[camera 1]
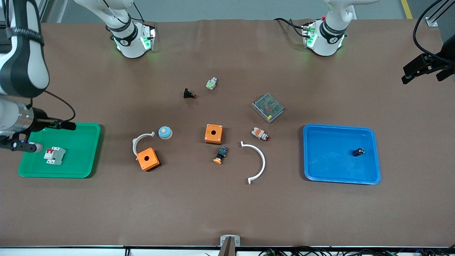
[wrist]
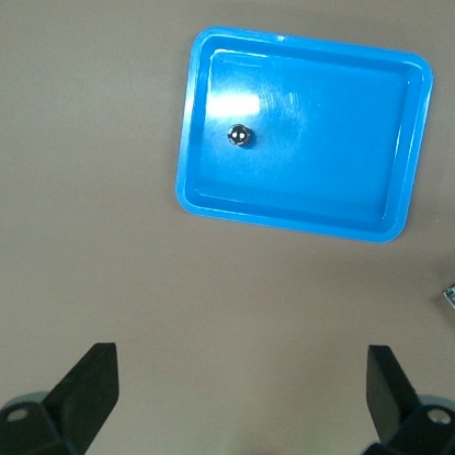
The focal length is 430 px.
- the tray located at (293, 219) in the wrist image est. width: 13.2 inches.
